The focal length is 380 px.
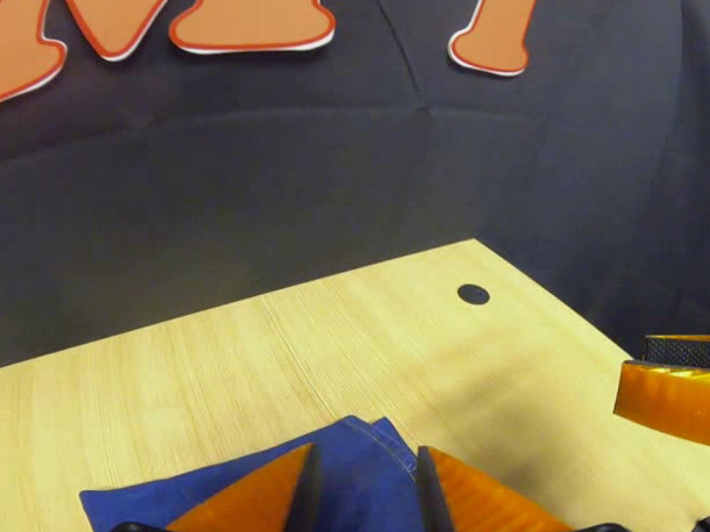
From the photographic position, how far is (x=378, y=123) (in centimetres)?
42.9

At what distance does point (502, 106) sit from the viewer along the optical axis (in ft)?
1.611

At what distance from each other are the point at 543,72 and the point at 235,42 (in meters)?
0.475

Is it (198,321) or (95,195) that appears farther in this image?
(198,321)

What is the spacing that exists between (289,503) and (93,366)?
0.455m

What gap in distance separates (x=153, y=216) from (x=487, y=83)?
0.472m

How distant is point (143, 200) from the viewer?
1.115 feet

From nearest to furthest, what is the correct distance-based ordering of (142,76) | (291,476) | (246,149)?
1. (291,476)
2. (142,76)
3. (246,149)

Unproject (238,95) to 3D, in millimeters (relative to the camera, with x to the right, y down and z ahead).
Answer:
(-116, -194, 323)

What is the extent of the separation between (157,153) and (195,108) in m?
0.062

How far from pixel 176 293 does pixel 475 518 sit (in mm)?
449

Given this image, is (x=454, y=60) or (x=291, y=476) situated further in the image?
(x=454, y=60)

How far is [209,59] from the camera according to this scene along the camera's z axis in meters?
0.281

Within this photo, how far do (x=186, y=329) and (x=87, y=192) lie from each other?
261 mm

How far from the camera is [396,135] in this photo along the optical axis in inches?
17.89

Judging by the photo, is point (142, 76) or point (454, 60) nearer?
point (142, 76)

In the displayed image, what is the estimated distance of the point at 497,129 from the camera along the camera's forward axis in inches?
20.54

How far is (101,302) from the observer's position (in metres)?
0.411

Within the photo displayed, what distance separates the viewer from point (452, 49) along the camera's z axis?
1.259 feet

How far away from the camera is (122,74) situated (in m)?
0.244

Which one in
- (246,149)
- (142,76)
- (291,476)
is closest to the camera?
(291,476)

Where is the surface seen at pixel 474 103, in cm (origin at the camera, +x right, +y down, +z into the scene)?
(16.6, -26.7, 46.7)

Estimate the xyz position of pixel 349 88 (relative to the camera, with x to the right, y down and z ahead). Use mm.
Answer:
(-9, -228, 377)
